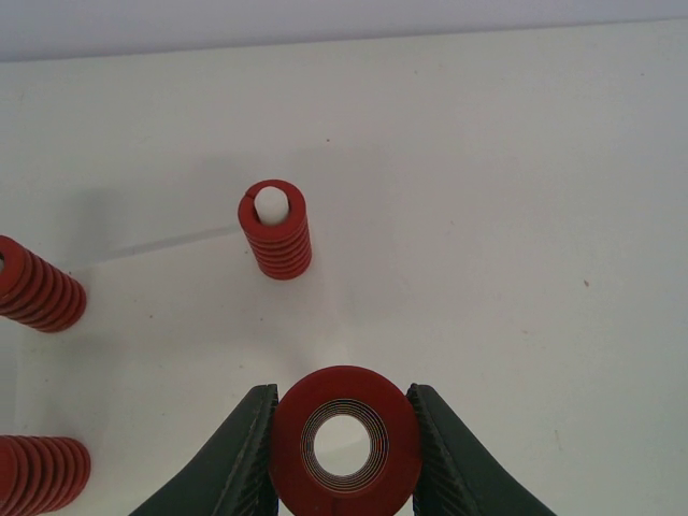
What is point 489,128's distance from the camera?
11.02 inches

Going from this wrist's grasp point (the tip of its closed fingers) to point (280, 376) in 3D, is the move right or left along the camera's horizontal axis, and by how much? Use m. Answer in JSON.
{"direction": "left", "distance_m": 0.031}

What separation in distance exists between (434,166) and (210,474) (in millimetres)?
240

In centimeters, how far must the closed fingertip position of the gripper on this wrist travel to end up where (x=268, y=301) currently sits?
13.2

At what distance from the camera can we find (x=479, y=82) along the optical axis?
29.5 cm

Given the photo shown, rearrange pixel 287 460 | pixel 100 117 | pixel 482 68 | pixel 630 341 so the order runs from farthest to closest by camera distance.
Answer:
pixel 482 68 > pixel 100 117 > pixel 630 341 > pixel 287 460

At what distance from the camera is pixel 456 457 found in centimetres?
6.7

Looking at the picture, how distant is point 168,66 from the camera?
0.298 meters

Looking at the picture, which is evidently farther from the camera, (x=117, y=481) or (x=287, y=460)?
(x=117, y=481)

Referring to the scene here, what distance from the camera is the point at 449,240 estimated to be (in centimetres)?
24.8

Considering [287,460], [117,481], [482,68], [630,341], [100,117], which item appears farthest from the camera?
[482,68]

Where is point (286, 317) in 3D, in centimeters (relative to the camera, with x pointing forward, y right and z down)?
(21.7, -2.9, 2.8)

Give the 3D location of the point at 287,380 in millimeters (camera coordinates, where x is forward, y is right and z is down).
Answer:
(205, -27, 57)

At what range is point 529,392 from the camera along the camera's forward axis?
0.215 metres

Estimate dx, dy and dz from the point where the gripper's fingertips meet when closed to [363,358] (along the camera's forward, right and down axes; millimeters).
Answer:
(126, 10, 16)

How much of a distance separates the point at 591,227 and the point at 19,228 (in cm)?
34.2

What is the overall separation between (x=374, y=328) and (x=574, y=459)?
0.116 m

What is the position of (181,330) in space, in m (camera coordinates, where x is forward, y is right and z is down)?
(0.214, -0.082, 0.035)

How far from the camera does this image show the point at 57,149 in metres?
0.270

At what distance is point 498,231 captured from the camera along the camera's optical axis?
25.0cm

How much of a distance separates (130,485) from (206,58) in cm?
27.1

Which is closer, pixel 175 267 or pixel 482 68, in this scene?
pixel 175 267

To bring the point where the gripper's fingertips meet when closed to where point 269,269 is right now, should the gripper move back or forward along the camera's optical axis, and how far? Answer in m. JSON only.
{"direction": "forward", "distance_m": 0.116}

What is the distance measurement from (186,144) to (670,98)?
333 mm

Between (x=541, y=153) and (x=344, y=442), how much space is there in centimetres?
25.7

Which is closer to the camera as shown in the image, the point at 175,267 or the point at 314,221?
the point at 175,267

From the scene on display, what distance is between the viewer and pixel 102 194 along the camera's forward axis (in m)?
0.257
